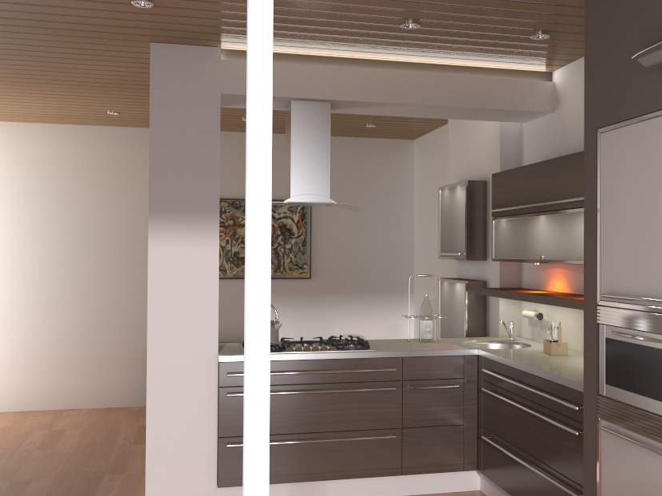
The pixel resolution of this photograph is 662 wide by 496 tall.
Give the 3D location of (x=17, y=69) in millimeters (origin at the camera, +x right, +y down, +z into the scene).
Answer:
(-2082, -1184, 4750)

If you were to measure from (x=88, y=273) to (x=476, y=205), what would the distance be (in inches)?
149

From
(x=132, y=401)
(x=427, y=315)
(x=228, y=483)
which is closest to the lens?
(x=228, y=483)

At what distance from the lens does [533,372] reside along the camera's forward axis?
3.67 m

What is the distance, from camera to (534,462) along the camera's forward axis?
3.66 metres

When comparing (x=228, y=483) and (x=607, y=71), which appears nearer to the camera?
(x=607, y=71)

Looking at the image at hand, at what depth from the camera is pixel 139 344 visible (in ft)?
22.7

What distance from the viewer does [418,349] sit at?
14.3 ft

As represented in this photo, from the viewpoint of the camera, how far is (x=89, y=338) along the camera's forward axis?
22.4 ft

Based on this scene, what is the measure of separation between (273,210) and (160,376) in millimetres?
3286

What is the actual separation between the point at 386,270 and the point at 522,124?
274 centimetres

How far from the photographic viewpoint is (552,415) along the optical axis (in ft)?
11.4

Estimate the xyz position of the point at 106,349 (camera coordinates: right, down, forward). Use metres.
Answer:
(-2.15, 0.97, 6.85)

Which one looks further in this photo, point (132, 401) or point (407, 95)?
point (132, 401)

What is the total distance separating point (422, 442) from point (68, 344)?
3.93 m

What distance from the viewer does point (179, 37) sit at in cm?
399

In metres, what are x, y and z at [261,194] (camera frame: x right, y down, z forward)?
(-0.08, -0.06, 0.78)

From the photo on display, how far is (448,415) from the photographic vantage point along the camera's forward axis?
14.3 ft

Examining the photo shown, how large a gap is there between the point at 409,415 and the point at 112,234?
12.5 feet

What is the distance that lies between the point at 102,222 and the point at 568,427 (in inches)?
196

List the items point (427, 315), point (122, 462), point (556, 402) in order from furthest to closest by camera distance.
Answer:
point (122, 462), point (427, 315), point (556, 402)

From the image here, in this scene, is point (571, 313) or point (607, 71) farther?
point (571, 313)

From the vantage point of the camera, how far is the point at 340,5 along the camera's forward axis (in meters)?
3.43
